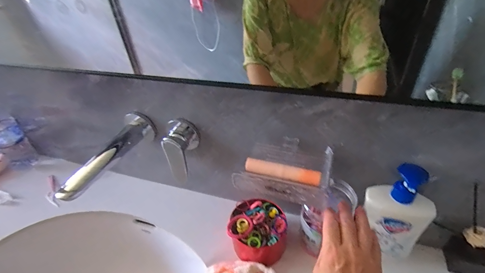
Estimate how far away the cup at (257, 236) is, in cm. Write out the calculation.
Edge pixels: (263, 198), (263, 264)
Actual size ≈ 12.2 cm
Apparent size = 264 - 198 = 66 px
Focal length ≈ 260 px
Distance from the camera = focal length * actual size / apparent size = 260 * 12.2 / 66 = 48.1 cm
